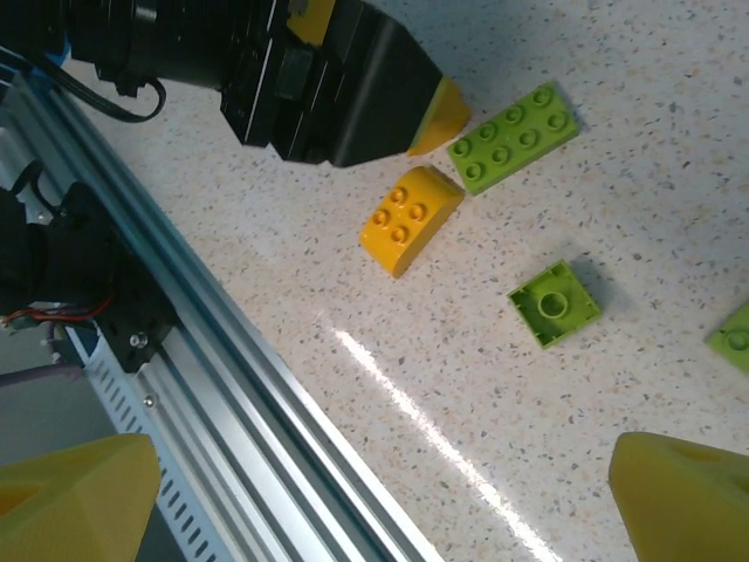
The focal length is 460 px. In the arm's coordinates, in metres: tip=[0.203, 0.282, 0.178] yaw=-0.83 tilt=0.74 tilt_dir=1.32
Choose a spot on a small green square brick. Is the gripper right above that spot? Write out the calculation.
Small green square brick: at (555, 302)
Spot straight below the gripper: (526, 390)
Error right in the image: about 0.019 m
Error up in the image: about 0.043 m
Image right, in the arm's axes = (cos(yaw), sin(yaw)) = (cos(-0.83), sin(-0.83)) = (0.675, -0.738)
Image up, in the arm's axes = (-sin(yaw), cos(yaw)) = (0.738, 0.675)
Move = error right * image right + error up * image up = 0.019 * (0.675, -0.738) + 0.043 * (0.738, 0.675) = (0.045, 0.015) m
New position = tip + move = (0.203, 0.282) + (0.045, 0.015) = (0.248, 0.297) m
Length of the move = sqrt(0.045^2 + 0.015^2) = 0.047 m
Lined up (within 0.02 m)? 0.047 >= 0.02, so no
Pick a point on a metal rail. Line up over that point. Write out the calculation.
Metal rail: at (234, 386)
Spot straight below the gripper: (526, 390)
Error right in the image: about -0.207 m
Error up in the image: about -0.004 m
Image right, in the arm's axes = (cos(yaw), sin(yaw)) = (cos(-0.83), sin(-0.83)) = (0.675, -0.738)
Image up, in the arm's axes = (-sin(yaw), cos(yaw)) = (0.738, 0.675)
Move = error right * image right + error up * image up = -0.207 * (0.675, -0.738) + (-0.004) * (0.738, 0.675) = (-0.143, 0.150) m
New position = tip + move = (0.203, 0.282) + (-0.143, 0.150) = (0.060, 0.432) m
Length of the move = sqrt((-0.143)^2 + 0.150^2) = 0.207 m
Lined up before the move (within 0.02 m)? 0.207 >= 0.02, so no
